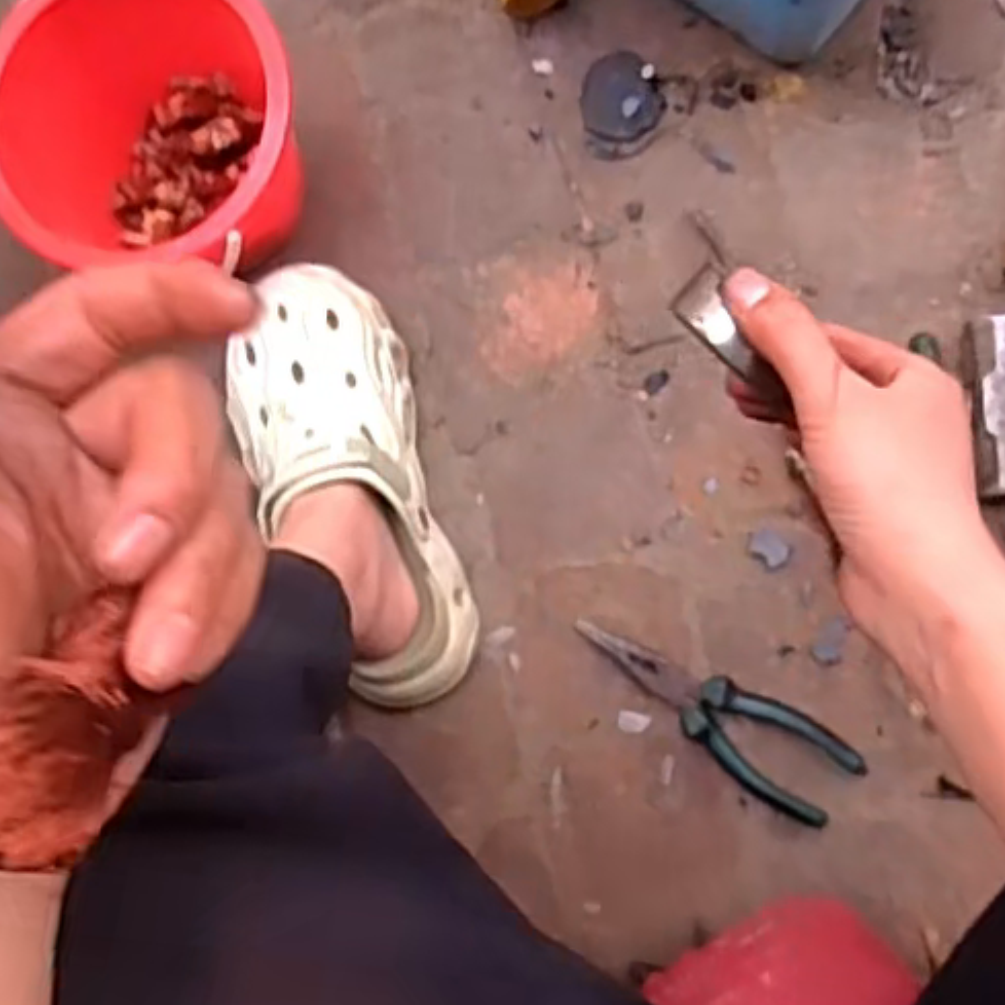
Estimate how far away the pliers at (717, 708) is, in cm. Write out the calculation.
Opposite edges: (576, 625), (864, 776)
True size across the line of sight ≈ 19.2 cm
Size in pixels = sqrt((864 - 576)^2 + (776 - 625)^2) = 325 px
Focal length ≈ 1210 px
Depth = focal length * true size / size in pixels = 1210 * 19.2 / 325 = 71.5 cm
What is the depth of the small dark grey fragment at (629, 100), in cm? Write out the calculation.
Opposite edges: (622, 50), (622, 149)
True size across the line of sight ≈ 6.1 cm
Size in pixels = 149 - 50 = 99 px
Depth = focal length * true size / size in pixels = 1210 * 6.1 / 99 = 74.6 cm
